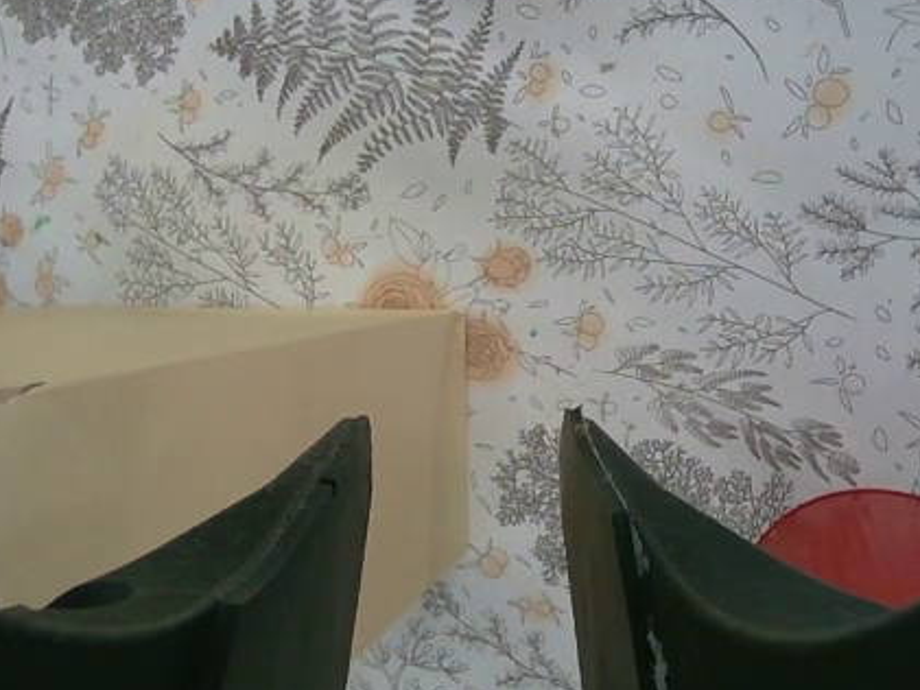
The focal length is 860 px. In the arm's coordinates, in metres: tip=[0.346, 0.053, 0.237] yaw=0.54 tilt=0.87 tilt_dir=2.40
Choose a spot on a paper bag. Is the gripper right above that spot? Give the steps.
Paper bag: at (3, 457)
Going straight down, the gripper lands at: (642, 345)
Error right in the picture ≈ -0.067 m
Error up in the picture ≈ -0.002 m
Picture right, in the arm's axes = (cos(yaw), sin(yaw)) = (cos(0.54), sin(0.54)) = (0.858, 0.514)
Picture up, in the arm's axes = (-sin(yaw), cos(yaw)) = (-0.514, 0.858)
Move = error right × picture right + error up × picture up = -0.067 × (0.858, 0.514) + (-0.002) × (-0.514, 0.858) = (-0.056, -0.036) m
Goal = tip + move = (0.346, 0.053) + (-0.056, -0.036) = (0.290, 0.017) m
Distance to move = √((-0.056)² + (-0.036)²) = 0.067 m
Lined up (within 0.02 m)? 0.067 ≥ 0.02, so no
